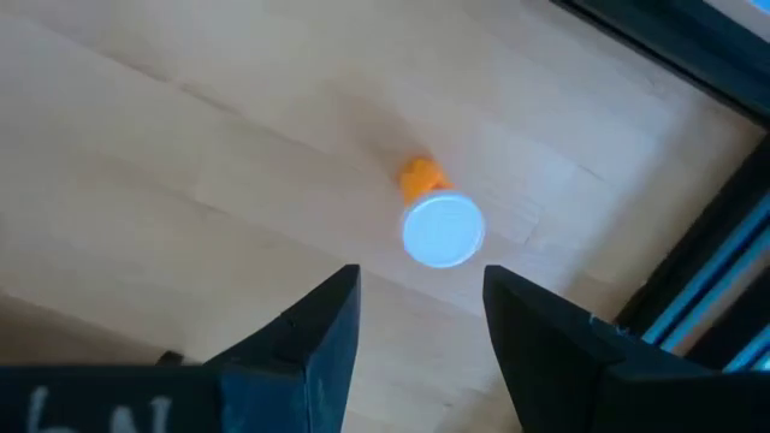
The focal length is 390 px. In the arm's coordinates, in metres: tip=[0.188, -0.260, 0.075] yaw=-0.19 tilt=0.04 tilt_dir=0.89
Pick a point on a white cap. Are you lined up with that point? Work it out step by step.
White cap: pixel (439, 226)
Where the gripper would land: (412, 245)
Gap right in the picture ~ 0.009 m
Gap up in the picture ~ 0.006 m
Picture right, in the arm's axes = (cos(yaw), sin(yaw)) = (cos(-0.19), sin(-0.19)) = (0.982, -0.189)
Picture up, in the arm's axes = (-sin(yaw), cos(yaw)) = (0.189, 0.982)
Move = gap right * picture right + gap up * picture up = 0.009 * (0.982, -0.189) + 0.006 * (0.189, 0.982) = (0.010, 0.004) m
Goal = tip + move = (0.188, -0.260) + (0.010, 0.004) = (0.198, -0.256) m
Length of the move = sqrt(0.010**2 + 0.004**2) = 0.011 m
Lined up (within 0.02 m)? 0.011 < 0.02, so yes
